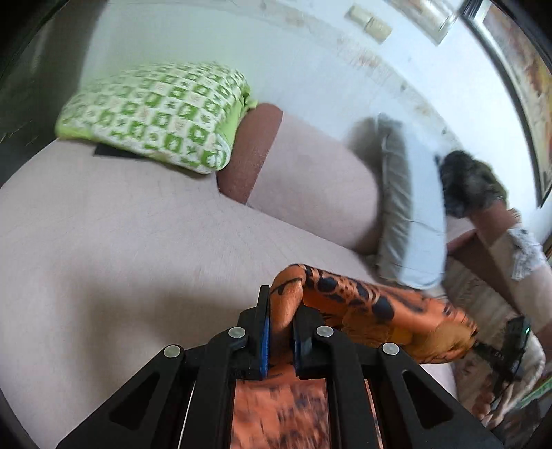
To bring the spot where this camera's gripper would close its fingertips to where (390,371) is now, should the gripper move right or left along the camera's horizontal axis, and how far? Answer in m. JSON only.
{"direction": "right", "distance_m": 0.039}

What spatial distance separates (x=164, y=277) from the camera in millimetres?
254

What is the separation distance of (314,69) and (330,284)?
2.090ft

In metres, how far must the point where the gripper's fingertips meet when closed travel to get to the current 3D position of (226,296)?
0.175

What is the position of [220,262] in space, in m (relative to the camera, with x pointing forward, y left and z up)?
(0.317, 0.081, -0.046)

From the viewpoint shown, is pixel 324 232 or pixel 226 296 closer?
pixel 226 296

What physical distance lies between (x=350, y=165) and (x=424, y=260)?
31.7 cm

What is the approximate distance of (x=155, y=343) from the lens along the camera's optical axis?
0.195 metres

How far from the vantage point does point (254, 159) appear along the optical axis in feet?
1.342

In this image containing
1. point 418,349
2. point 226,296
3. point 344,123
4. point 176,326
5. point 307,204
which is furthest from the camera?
point 344,123

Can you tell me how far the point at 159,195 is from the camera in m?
0.333

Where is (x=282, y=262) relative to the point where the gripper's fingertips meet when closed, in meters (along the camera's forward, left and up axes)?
(0.252, -0.013, -0.019)

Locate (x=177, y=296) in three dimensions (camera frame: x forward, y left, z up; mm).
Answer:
(247, 124, -82)

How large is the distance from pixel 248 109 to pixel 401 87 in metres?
0.515

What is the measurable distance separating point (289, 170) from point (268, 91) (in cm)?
31.8

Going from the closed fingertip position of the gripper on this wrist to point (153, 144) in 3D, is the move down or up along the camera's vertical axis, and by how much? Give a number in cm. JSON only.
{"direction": "up", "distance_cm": 17.6}

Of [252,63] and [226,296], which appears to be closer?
[226,296]

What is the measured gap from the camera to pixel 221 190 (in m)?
0.437

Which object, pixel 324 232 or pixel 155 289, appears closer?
pixel 155 289

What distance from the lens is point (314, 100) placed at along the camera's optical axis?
0.561 m

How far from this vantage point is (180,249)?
29.4cm

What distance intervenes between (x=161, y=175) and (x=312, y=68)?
510 millimetres

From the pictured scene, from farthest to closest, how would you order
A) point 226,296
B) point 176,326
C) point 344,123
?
point 344,123 → point 226,296 → point 176,326

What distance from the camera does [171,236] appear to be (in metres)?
0.298

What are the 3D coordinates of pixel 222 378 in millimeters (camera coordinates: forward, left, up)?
(54, 16, -45)

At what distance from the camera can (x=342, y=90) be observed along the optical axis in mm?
530

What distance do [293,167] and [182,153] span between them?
221 millimetres
